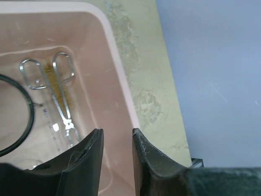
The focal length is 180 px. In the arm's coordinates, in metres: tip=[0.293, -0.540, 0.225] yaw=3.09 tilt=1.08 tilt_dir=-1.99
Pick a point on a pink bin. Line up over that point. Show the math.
Pink bin: at (106, 96)
Spot straight below the gripper: (57, 129)
Offset right in the picture ≈ 0.043 m
Offset up in the picture ≈ 0.047 m
Picture right, in the arm's axes = (cos(yaw), sin(yaw)) = (cos(3.09), sin(3.09)) = (-0.999, 0.052)
Picture up, in the arm's axes = (-sin(yaw), cos(yaw)) = (-0.052, -0.999)
Move = offset right × picture right + offset up × picture up = 0.043 × (-0.999, 0.052) + 0.047 × (-0.052, -0.999) = (-0.045, -0.045) m
New position = tip + move = (0.293, -0.540) + (-0.045, -0.045) = (0.248, -0.585) m
Length of the move = √((-0.045)² + (-0.045)²) = 0.064 m
Lined up already (within 0.02 m)? 0.064 ≥ 0.02, so no
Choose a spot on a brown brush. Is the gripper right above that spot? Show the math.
Brown brush: at (56, 85)
Spot straight below the gripper: (57, 129)
Offset right in the picture ≈ -0.006 m
Offset up in the picture ≈ 0.077 m
Picture right, in the arm's axes = (cos(yaw), sin(yaw)) = (cos(3.09), sin(3.09)) = (-0.999, 0.052)
Picture up, in the arm's axes = (-sin(yaw), cos(yaw)) = (-0.052, -0.999)
Move = offset right × picture right + offset up × picture up = -0.006 × (-0.999, 0.052) + 0.077 × (-0.052, -0.999) = (0.002, -0.077) m
New position = tip + move = (0.293, -0.540) + (0.002, -0.077) = (0.295, -0.617) m
Length of the move = √(0.002² + (-0.077)²) = 0.077 m
Lined up (within 0.02 m)? 0.077 ≥ 0.02, so no
